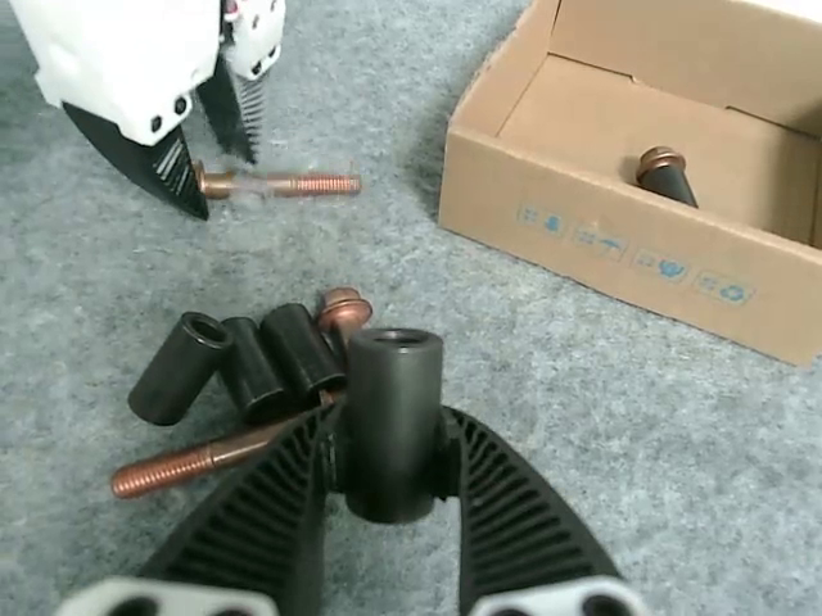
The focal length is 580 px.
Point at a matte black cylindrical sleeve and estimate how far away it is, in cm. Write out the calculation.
Position in the image: (198, 343)
Endpoints: (147, 420), (214, 319)
Size in the image = sqrt((214 - 147)^2 + (420 - 319)^2) = 121 px
Real size ≈ 3.6 cm
Depth = focal length * real size / size in the image = 580 * 3.6 / 121 = 17.3 cm
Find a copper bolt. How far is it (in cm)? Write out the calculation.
Position in the image: (343, 315)
Endpoints: (326, 331), (358, 292)
Size in the image = sqrt((358 - 326)^2 + (331 - 292)^2) = 50 px
Real size ≈ 1.8 cm
Depth = focal length * real size / size in the image = 580 * 1.8 / 50 = 20.9 cm
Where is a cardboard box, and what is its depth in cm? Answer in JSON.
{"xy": [595, 82], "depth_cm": 30.7}
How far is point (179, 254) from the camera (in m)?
0.23
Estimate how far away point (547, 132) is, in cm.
28.1
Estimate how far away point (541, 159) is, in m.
0.20
